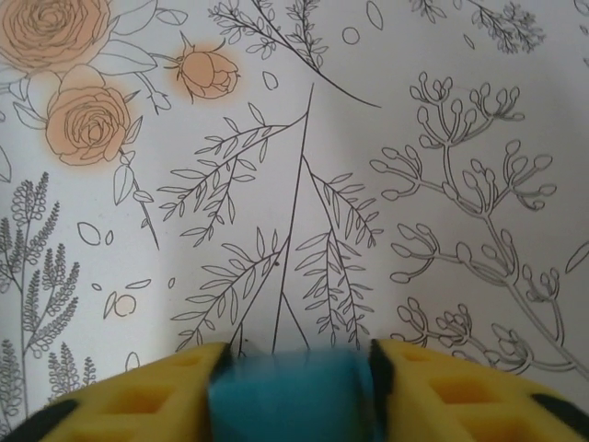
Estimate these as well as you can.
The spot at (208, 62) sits 114 mm from the camera.
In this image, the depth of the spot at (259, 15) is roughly 118 mm.
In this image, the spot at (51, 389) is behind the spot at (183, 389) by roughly 27 mm.
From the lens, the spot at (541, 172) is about 106 mm away.
